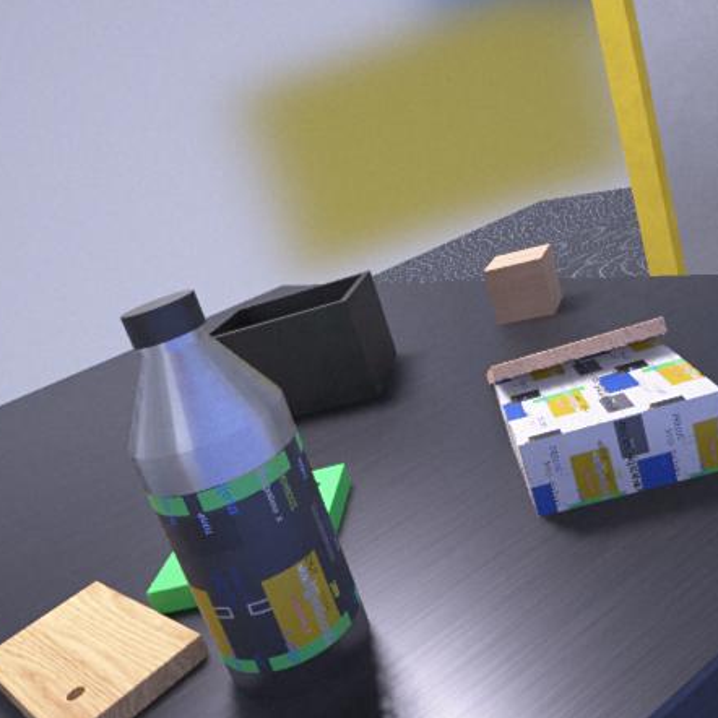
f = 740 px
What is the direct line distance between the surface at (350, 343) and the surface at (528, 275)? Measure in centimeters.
18
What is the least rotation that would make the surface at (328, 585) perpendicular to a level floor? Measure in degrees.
0
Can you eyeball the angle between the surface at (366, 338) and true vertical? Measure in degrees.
1
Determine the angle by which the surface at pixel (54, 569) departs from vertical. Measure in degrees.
90
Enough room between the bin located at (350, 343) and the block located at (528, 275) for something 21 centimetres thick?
No.
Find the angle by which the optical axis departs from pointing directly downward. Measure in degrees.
75
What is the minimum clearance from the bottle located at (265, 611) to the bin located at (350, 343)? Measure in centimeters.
28
